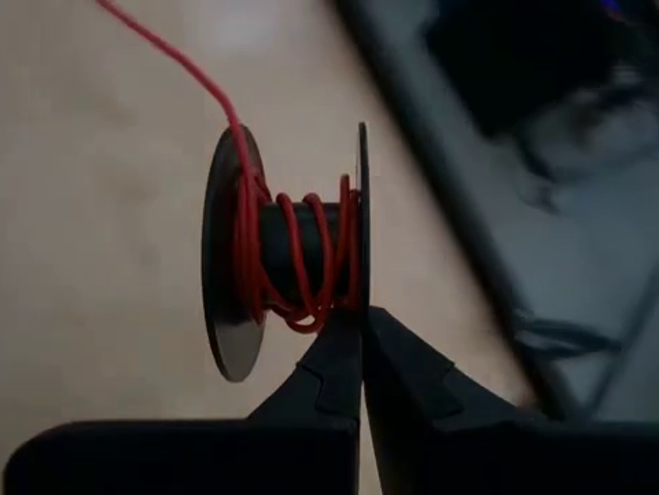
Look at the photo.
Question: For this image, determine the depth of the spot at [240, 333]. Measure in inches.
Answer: 4.6 inches

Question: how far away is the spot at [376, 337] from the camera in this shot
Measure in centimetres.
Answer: 8.6 centimetres

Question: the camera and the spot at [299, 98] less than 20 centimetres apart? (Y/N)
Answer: N

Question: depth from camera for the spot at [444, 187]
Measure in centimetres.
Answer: 32.3 centimetres

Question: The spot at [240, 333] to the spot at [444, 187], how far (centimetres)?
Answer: 24.0 centimetres

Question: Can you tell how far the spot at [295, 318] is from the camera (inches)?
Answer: 4.5 inches

